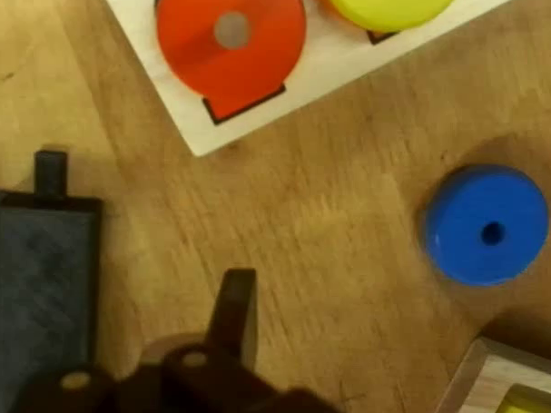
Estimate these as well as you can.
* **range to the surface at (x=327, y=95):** 7in.
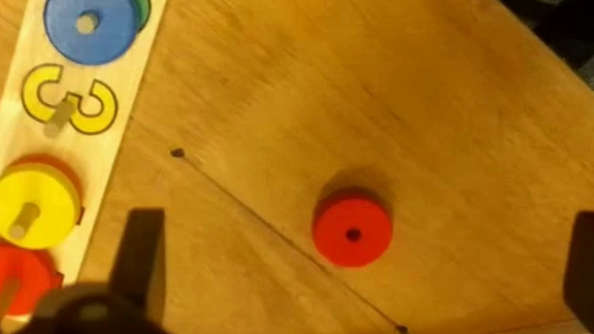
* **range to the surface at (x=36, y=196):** 12in.
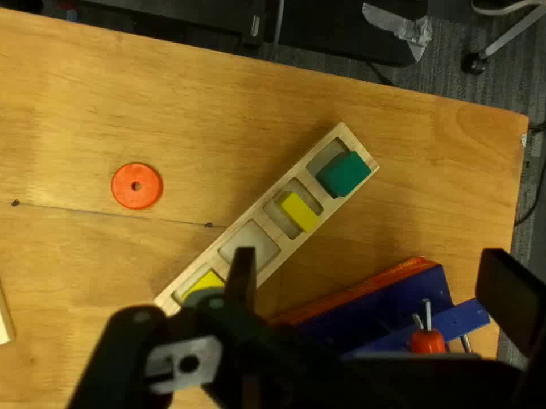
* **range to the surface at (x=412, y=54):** 18in.
